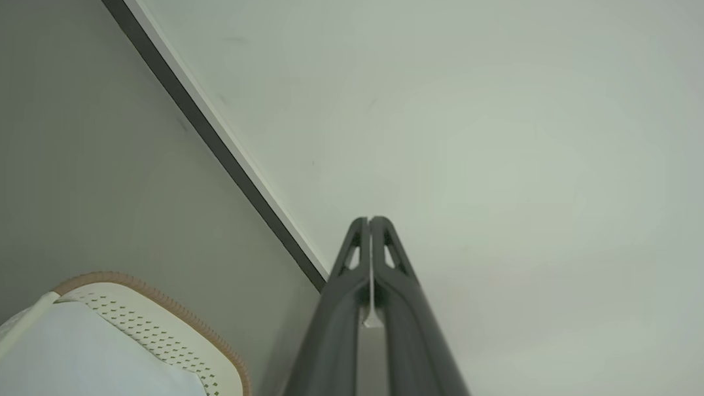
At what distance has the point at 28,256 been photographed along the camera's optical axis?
1.273 ft

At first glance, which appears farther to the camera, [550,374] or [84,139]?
[550,374]

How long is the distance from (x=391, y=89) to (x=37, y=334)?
59.7cm

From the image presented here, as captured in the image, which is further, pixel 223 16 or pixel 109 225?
pixel 223 16

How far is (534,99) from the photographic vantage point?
56.2cm

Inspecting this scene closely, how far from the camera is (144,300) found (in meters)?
0.365

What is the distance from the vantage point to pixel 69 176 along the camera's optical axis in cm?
45.9

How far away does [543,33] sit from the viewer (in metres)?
0.503

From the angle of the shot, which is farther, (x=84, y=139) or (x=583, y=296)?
(x=583, y=296)

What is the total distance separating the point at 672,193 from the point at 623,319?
1.382 ft

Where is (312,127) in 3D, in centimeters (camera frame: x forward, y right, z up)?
(66.0, -8.0, 14.4)

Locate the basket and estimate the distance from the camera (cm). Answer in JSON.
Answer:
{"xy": [160, 324], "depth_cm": 40.3}

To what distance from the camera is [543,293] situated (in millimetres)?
816

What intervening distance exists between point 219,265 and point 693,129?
94.4cm

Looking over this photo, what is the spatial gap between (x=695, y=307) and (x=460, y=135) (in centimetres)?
82.5

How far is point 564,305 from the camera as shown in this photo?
2.715ft

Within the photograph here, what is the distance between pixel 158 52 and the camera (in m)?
0.613

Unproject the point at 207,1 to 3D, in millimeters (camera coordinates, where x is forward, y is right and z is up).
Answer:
(557, -251, 343)
